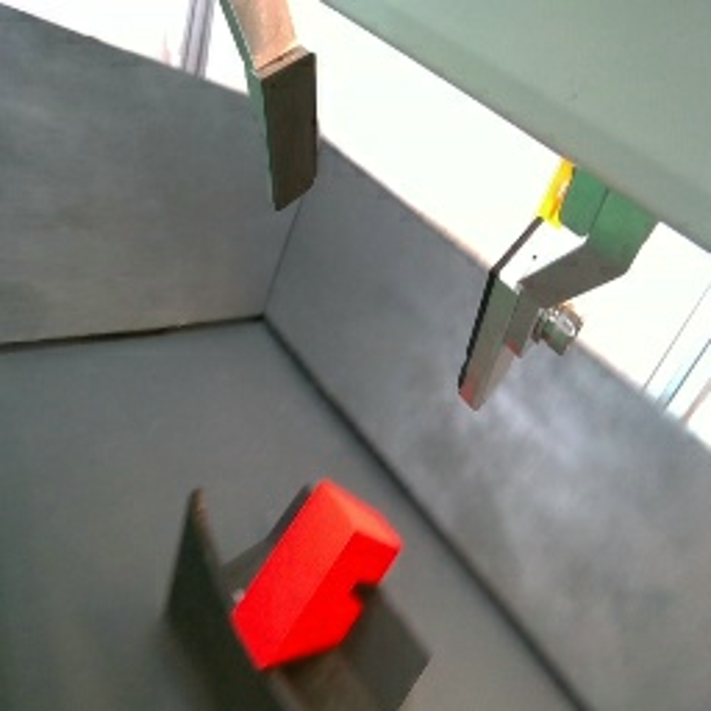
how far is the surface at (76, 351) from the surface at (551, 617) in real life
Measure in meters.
My estimate is 0.427 m.
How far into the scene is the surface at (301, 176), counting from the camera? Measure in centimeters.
About 15.8 cm from the camera.
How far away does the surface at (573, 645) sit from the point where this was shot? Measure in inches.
It's roughly 13.4 in from the lens.
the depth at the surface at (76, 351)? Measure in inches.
Approximately 14.4 in.
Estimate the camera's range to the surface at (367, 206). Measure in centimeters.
It's about 54.6 cm away.
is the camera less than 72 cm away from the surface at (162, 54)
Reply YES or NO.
NO
